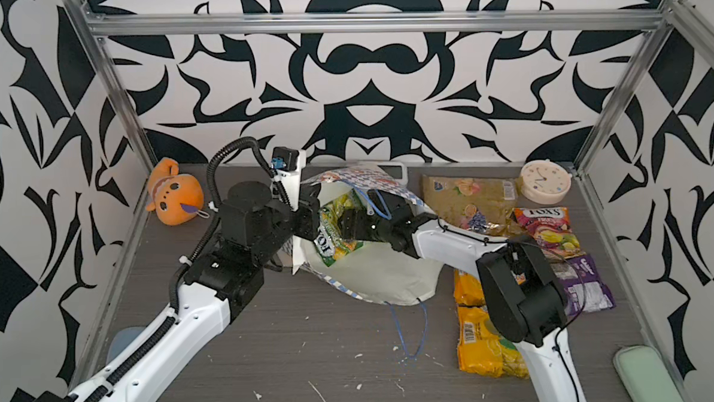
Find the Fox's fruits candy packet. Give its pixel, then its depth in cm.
(550, 226), 107.1 cm
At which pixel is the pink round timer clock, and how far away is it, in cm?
(547, 182), 116.9 cm
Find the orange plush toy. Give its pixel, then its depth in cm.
(176, 192), 105.8 cm
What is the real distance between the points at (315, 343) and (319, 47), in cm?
64.6
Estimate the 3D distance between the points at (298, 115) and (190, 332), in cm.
74.8
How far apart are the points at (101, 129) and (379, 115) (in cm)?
66.4
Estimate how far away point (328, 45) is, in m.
1.026
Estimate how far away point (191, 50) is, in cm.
102.1
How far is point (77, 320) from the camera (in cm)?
94.9
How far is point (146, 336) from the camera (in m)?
0.482
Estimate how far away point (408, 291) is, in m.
0.901
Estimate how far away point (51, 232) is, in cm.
87.6
